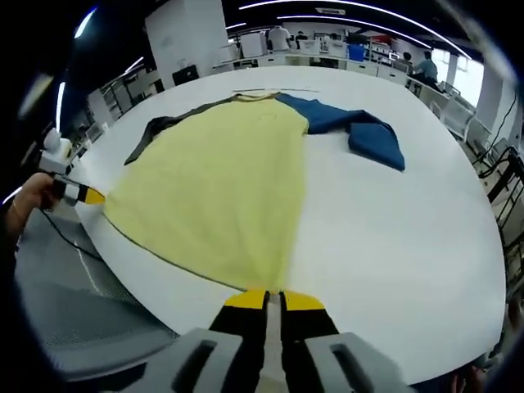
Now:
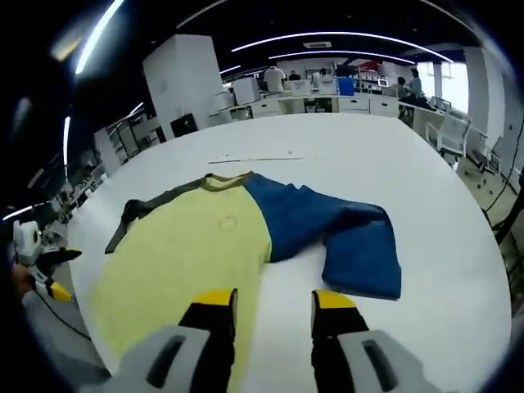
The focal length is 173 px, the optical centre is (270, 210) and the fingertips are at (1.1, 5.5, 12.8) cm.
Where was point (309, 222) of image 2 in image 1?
[335, 115]
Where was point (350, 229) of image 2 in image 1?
[365, 123]
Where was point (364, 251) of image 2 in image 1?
[376, 138]
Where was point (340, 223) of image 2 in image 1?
[357, 118]
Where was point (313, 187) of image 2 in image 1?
[332, 105]
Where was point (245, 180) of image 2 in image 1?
[275, 96]
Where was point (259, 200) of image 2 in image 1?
[292, 104]
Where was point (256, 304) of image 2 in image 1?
[302, 156]
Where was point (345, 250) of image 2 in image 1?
[363, 134]
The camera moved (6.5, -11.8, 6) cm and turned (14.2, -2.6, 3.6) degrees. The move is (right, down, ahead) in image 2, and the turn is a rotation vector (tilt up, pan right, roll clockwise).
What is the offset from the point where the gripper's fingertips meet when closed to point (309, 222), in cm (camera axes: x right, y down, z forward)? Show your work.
In image 1: (335, 115)
Lens distortion: too large to triangulate
Estimated depth ≈ 21.8 cm
Right of the camera ≈ 5.1 cm
Down from the camera ≈ 1.5 cm
Offset = (right, down, depth) − fingertips = (5.1, 1.5, 21.8) − (1.1, 5.5, 12.8) = (4.0, -4.0, 9.0) cm
Between the fingers? no
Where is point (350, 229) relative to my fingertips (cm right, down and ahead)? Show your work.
In image 1: (365, 123)
Lens distortion: too large to triangulate
Estimated depth ≈ 19.1 cm
Right of the camera ≈ 9.5 cm
Down from the camera ≈ 2.3 cm
Offset = (right, down, depth) − fingertips = (9.5, 2.3, 19.1) − (1.1, 5.5, 12.8) = (8.4, -3.2, 6.3) cm
Between the fingers? no
